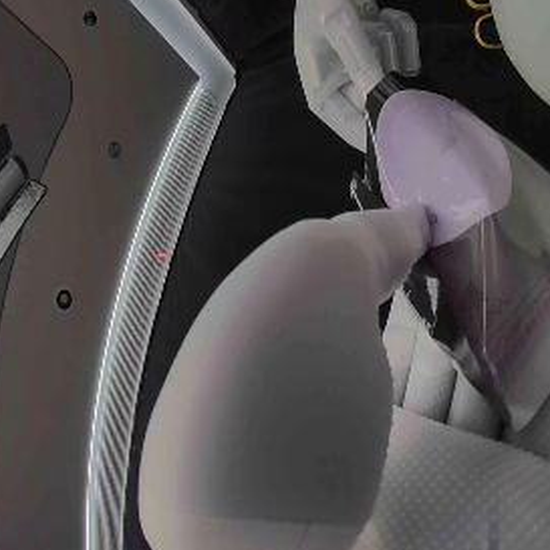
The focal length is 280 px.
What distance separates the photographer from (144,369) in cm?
132.5

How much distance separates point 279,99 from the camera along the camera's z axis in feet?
3.988

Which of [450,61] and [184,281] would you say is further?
[184,281]

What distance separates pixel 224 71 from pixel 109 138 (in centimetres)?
81.3

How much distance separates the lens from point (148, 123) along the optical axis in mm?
1310

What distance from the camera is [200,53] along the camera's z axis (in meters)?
1.451

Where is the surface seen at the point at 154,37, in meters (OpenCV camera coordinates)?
(-0.719, -1.010, 1.241)

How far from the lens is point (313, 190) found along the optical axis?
88.1 centimetres

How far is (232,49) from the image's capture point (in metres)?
1.568

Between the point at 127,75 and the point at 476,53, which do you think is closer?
the point at 476,53

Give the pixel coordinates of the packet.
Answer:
(486, 266)

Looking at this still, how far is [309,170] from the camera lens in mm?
924

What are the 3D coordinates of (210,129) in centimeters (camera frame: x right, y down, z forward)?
(-41.1, -68.7, 156.3)

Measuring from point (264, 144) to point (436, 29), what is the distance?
0.805 metres

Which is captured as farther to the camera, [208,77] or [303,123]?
[208,77]

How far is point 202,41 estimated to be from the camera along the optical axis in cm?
144.4

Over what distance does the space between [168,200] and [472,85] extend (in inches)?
55.95

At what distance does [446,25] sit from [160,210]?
146.9 centimetres
